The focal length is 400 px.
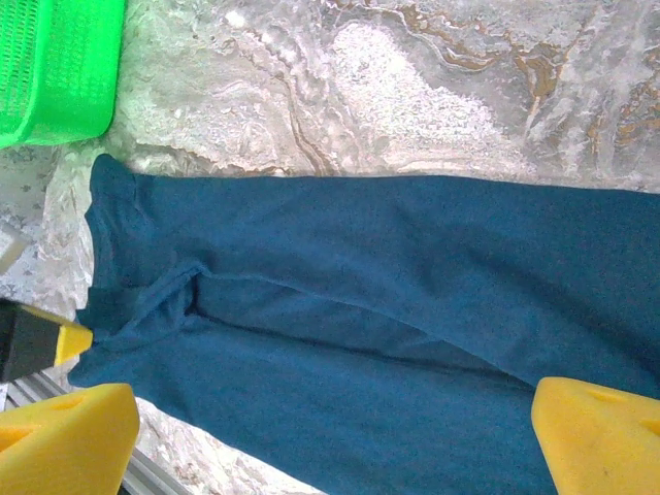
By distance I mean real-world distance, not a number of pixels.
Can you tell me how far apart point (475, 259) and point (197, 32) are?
1.230 ft

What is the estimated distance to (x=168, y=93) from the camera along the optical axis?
0.44 m

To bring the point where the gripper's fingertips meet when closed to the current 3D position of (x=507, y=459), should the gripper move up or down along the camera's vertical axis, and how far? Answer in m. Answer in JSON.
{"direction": "down", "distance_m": 0.075}

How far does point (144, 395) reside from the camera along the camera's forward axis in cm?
40.6

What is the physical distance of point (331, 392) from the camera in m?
0.28

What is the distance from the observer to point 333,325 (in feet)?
0.92

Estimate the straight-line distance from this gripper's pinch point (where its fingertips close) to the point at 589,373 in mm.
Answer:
152

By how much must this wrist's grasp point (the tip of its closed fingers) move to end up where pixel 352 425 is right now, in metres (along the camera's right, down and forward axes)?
(0.013, 0.081, 0.170)

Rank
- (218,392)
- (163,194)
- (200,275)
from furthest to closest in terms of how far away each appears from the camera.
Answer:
(163,194)
(200,275)
(218,392)

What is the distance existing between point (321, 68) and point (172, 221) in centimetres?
21.0

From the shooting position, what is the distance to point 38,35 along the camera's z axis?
0.42 meters

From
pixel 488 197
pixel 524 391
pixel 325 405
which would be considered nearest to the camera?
pixel 524 391

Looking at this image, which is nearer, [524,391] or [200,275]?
[524,391]

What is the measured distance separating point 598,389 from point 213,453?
0.35 meters

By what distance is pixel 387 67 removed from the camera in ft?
0.91

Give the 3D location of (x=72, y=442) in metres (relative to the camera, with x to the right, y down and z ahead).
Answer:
(-0.047, 0.036, 0.073)

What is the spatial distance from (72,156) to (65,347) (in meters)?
0.37

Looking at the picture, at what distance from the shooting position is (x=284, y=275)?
0.31 m

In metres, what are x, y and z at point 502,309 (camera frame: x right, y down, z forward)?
(0.092, 0.033, 0.216)

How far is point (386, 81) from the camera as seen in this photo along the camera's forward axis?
0.903 ft

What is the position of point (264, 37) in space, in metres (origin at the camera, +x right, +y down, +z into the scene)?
(-0.059, -0.187, 0.355)

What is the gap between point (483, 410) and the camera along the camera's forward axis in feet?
0.71

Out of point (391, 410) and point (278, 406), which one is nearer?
point (391, 410)

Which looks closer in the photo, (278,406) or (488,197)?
(488,197)

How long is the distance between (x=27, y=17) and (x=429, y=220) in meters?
0.69

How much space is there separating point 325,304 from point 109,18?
0.47m

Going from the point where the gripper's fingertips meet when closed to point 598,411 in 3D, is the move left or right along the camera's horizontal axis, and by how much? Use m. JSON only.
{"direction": "right", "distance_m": 0.048}
